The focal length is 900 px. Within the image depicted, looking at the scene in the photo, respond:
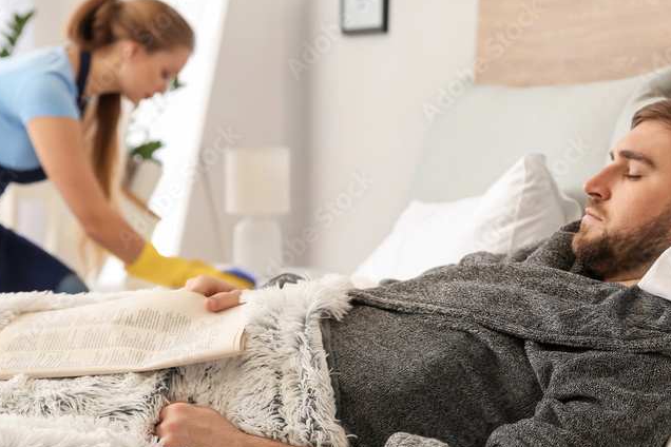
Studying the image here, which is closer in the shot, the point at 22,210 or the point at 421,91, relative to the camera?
the point at 421,91

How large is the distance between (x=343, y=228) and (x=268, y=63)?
1010 mm

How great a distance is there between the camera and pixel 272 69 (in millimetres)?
3811

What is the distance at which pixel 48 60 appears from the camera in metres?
2.12

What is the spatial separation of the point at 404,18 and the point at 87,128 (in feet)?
3.15

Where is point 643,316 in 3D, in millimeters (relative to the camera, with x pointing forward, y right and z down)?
(1045, 365, 111)

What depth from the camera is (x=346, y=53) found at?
3.10 metres

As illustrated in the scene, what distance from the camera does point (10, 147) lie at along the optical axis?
2.12 meters

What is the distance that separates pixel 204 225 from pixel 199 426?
8.97 feet

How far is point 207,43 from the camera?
3.51 meters

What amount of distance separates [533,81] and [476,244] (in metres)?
0.56

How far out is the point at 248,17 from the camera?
3.77 m

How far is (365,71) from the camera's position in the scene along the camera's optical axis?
9.62 ft

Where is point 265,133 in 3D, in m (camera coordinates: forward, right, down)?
(3.84, -0.29, -0.38)

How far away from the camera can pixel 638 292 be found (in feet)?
3.59

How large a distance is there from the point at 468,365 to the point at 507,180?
0.51 metres

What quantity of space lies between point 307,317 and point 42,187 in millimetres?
2315

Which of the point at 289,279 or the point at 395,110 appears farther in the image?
the point at 395,110

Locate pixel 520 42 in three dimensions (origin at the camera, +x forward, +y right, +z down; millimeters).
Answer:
(1981, 412, -403)

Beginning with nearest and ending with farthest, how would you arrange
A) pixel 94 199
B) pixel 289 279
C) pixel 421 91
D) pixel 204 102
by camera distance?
pixel 289 279
pixel 94 199
pixel 421 91
pixel 204 102

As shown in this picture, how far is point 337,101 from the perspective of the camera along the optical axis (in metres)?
3.20

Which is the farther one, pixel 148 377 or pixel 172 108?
pixel 172 108

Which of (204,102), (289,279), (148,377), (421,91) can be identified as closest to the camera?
(148,377)
